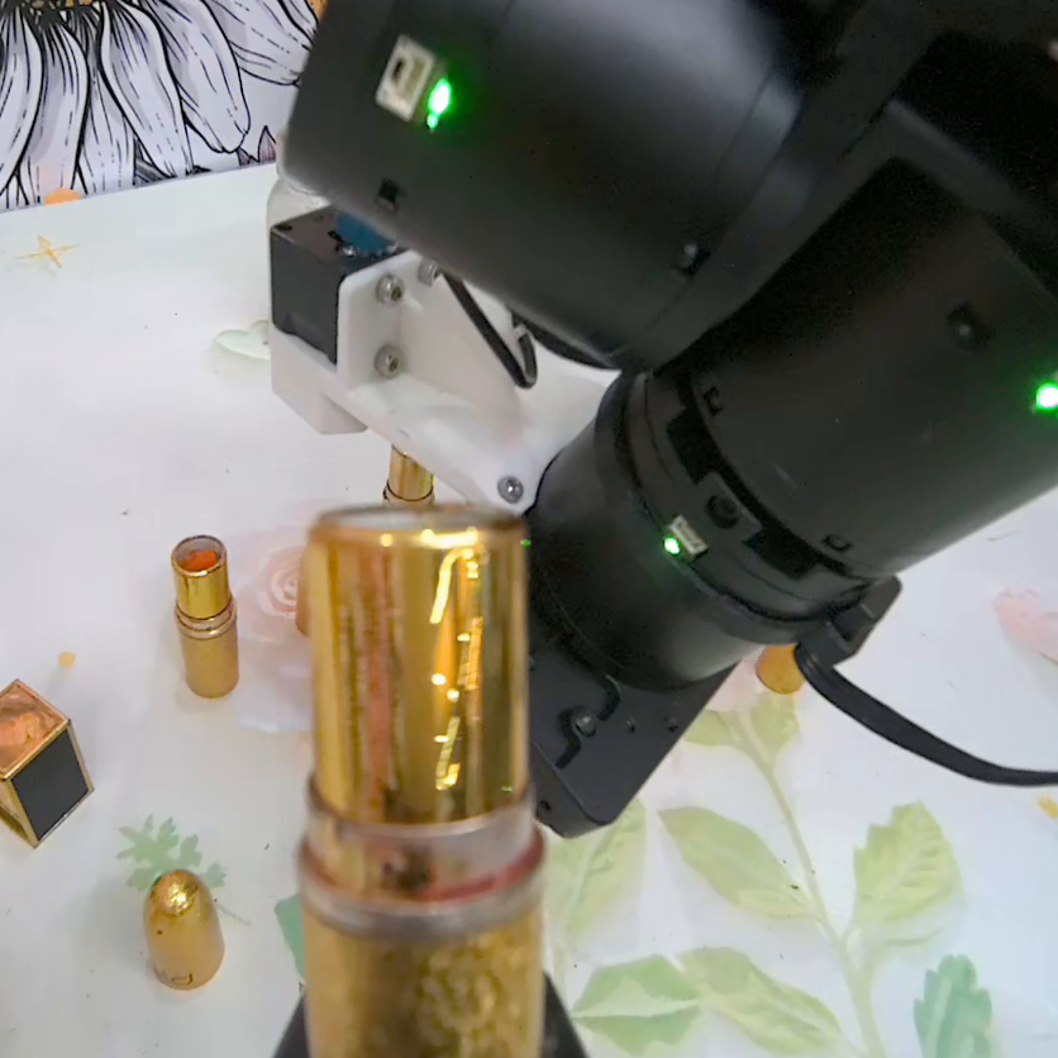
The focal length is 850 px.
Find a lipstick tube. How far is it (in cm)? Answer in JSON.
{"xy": [380, 1052], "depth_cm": 6.6}
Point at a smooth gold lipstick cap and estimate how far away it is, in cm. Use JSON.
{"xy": [398, 709], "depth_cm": 6.1}
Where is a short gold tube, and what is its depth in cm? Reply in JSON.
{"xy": [203, 582], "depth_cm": 26.2}
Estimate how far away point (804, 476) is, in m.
0.128
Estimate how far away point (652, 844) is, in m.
0.277
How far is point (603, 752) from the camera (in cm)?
17.3
